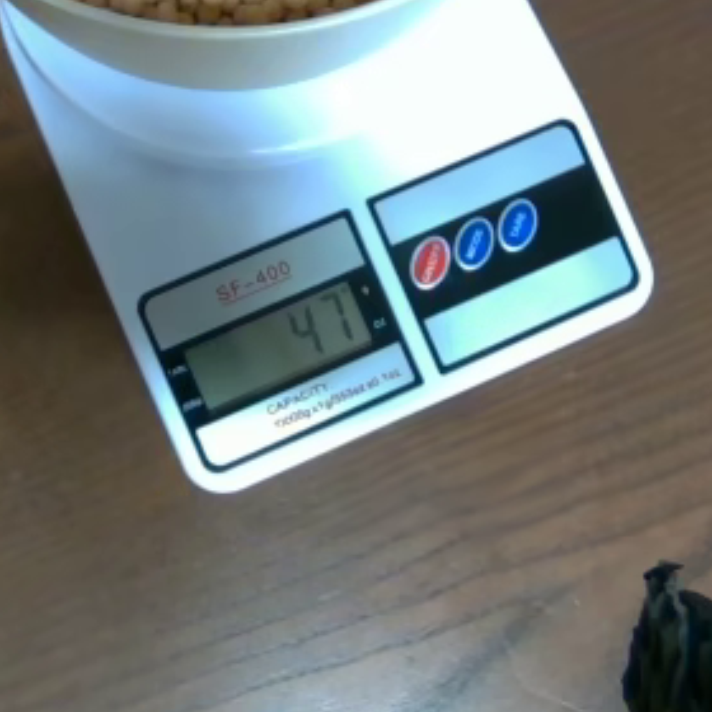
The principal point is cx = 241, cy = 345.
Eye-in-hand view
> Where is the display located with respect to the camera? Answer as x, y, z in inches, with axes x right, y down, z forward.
(0.7, -0.1, 9.5)
